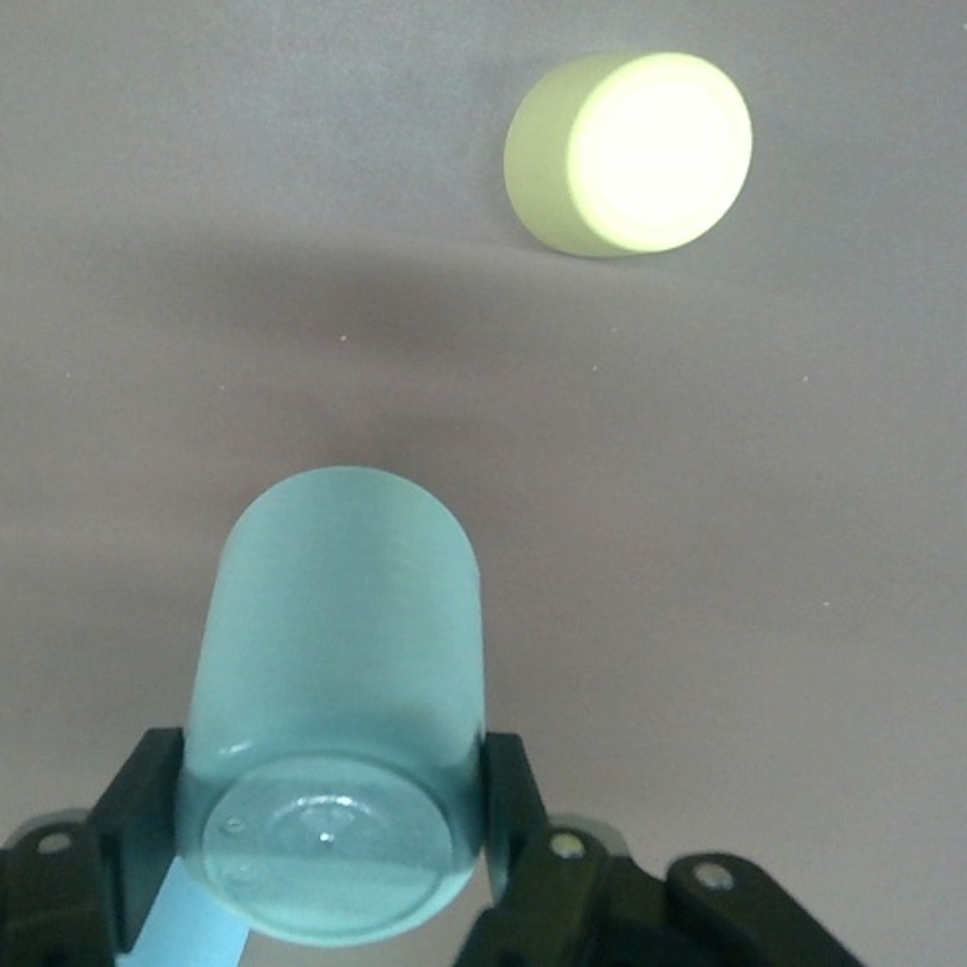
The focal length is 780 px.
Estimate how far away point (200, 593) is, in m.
0.388
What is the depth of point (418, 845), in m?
0.134
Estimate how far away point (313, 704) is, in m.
0.131
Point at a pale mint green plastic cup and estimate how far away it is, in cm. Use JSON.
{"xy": [329, 820], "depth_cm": 13.2}
